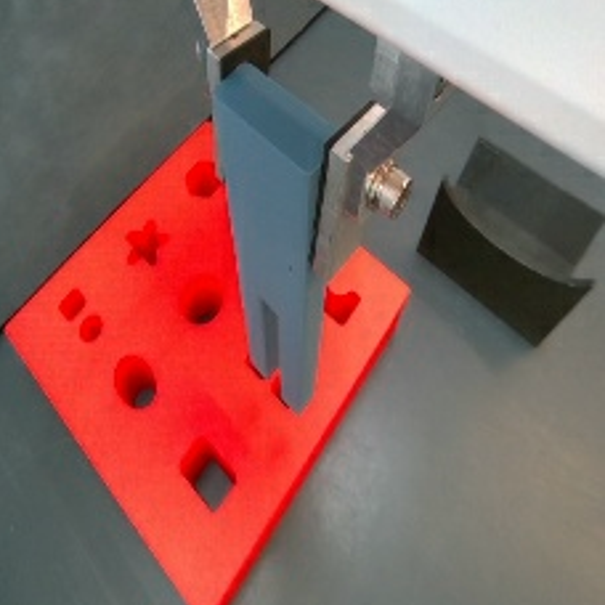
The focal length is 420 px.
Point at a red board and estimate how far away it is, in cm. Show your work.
Position in the image: (149, 309)
Edges: (68, 263), (312, 459)
Span in pixels = sqrt((312 - 68)**2 + (459 - 263)**2) = 313 px
Physical span ~ 23.0 cm
Distance = focal length * physical span / span in pixels = 420 * 23.0 / 313 = 30.9 cm
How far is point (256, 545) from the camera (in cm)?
25.9
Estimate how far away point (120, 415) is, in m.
0.294
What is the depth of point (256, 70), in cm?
13.6
